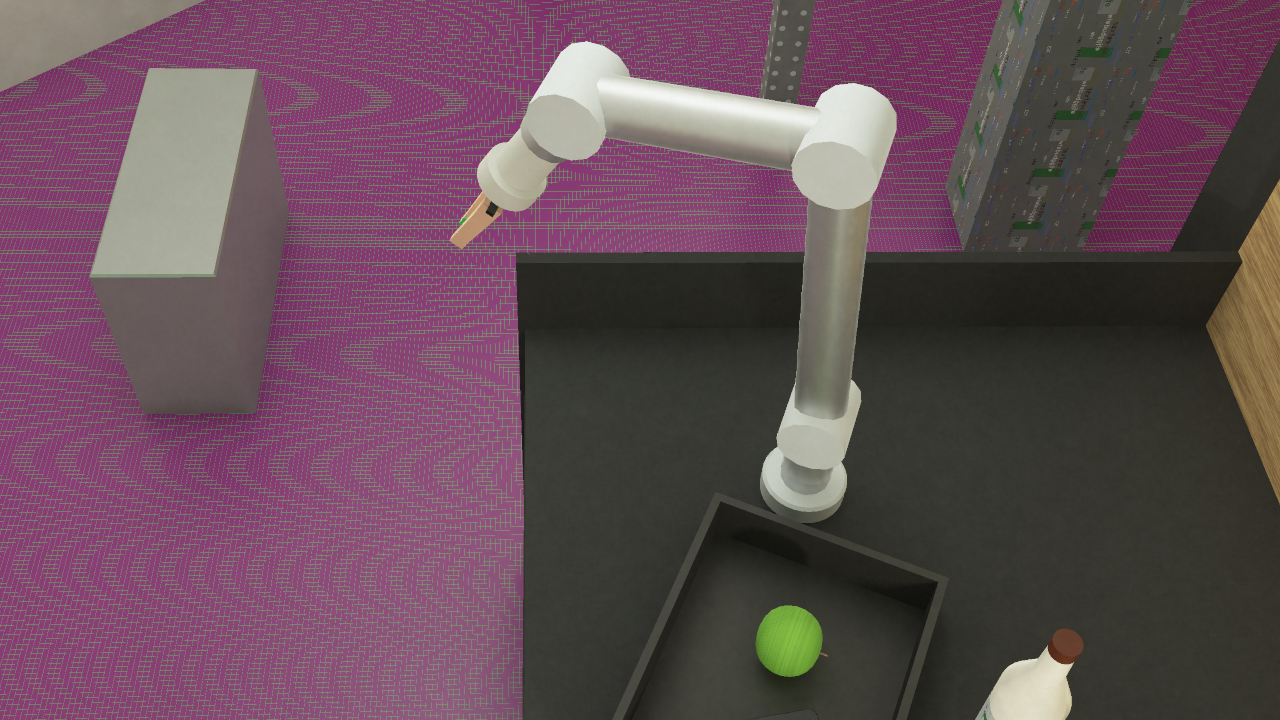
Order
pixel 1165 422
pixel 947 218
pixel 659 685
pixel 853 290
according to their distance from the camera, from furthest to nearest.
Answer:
1. pixel 947 218
2. pixel 1165 422
3. pixel 659 685
4. pixel 853 290

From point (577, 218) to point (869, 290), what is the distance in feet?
3.841

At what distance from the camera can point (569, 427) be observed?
70.94 inches

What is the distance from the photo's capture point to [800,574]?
5.487ft

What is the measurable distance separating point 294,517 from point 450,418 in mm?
350

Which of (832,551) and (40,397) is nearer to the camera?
(832,551)

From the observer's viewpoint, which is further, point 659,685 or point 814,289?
point 659,685

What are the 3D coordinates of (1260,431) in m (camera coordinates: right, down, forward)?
(0.852, 0.098, 1.827)

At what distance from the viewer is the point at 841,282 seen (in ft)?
4.626

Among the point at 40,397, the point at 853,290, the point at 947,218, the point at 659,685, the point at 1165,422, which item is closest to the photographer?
the point at 853,290

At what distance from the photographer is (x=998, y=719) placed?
1.397 metres

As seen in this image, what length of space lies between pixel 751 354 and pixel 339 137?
1.525 meters

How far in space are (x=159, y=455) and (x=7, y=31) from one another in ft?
3.927

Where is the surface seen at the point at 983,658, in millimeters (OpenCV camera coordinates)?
(417, 362, 1615)

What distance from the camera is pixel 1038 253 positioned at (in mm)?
1861

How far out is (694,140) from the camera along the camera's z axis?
1.333 meters

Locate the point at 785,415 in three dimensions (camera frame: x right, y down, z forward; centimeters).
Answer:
(17.8, 6.8, 162.3)

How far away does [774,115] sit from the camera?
4.274 feet

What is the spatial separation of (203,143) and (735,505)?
135.7 cm

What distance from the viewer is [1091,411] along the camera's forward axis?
1.864 m

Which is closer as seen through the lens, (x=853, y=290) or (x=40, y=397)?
(x=853, y=290)

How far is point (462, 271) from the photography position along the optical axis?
281.7 cm

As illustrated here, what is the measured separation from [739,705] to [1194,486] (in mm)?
712
